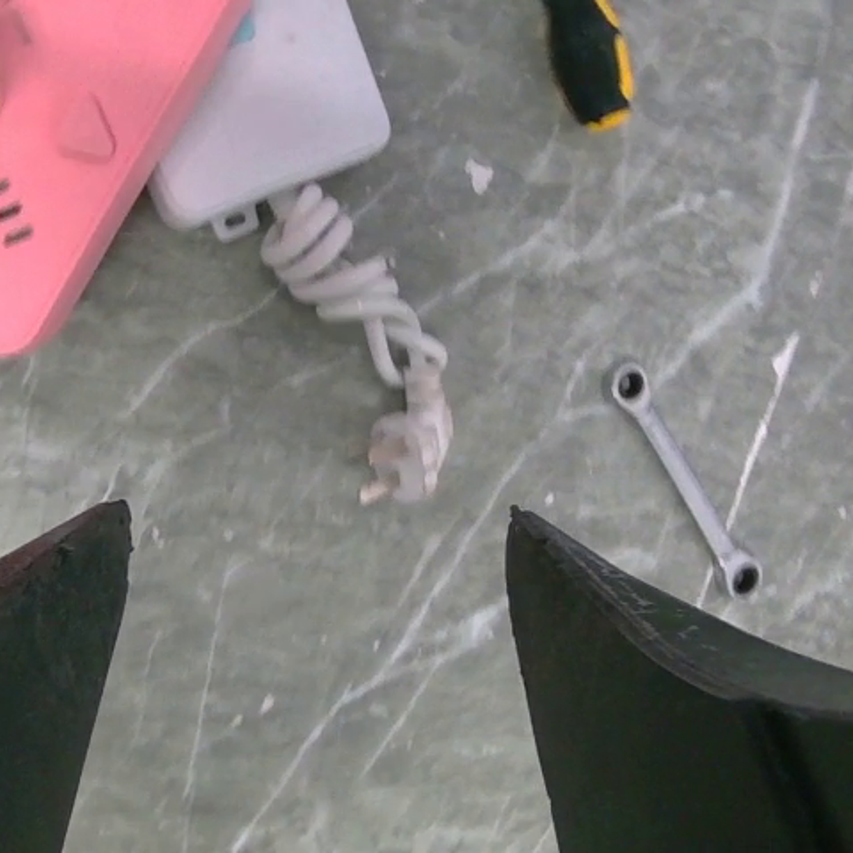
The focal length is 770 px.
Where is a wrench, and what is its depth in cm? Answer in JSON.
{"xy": [740, 573], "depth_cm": 36.6}
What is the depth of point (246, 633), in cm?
29.4
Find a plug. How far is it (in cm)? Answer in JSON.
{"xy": [409, 434], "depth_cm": 27.7}
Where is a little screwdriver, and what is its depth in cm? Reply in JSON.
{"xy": [587, 48], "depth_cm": 27.6}
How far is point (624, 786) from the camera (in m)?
0.08
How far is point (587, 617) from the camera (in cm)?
9.7
